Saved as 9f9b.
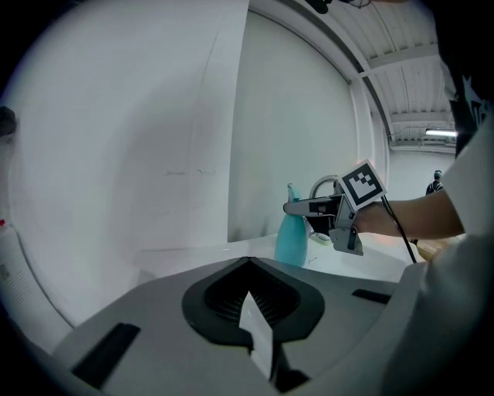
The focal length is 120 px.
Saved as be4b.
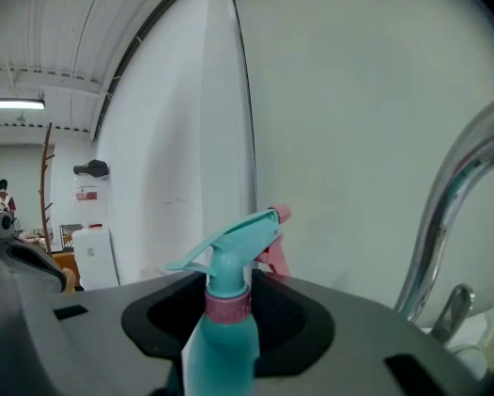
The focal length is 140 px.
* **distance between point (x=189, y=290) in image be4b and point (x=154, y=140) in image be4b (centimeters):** 42.0
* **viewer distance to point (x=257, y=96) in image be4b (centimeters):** 35.3
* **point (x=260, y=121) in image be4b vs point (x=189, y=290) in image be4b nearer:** point (x=189, y=290) in image be4b
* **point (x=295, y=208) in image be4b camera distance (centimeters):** 31.3
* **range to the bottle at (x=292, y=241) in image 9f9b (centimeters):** 25.3
